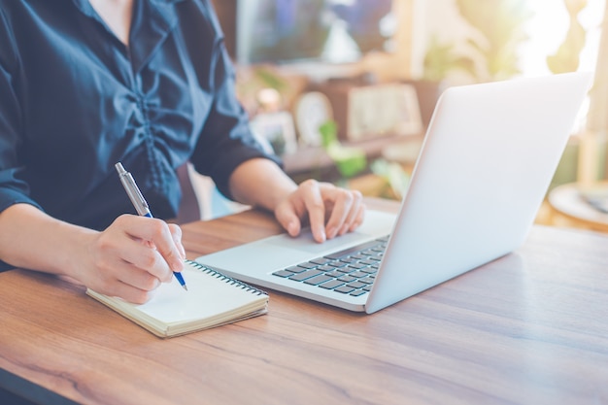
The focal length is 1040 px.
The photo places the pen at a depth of 38 inches.
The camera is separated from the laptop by 36 inches.
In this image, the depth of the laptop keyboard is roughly 40 inches.
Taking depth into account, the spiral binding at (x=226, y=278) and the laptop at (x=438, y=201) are 8 inches apart.
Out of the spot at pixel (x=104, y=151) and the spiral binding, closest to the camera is the spiral binding.
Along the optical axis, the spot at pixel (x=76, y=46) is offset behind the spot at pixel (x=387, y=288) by 11 inches.
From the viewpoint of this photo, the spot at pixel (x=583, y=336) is 35 inches away.
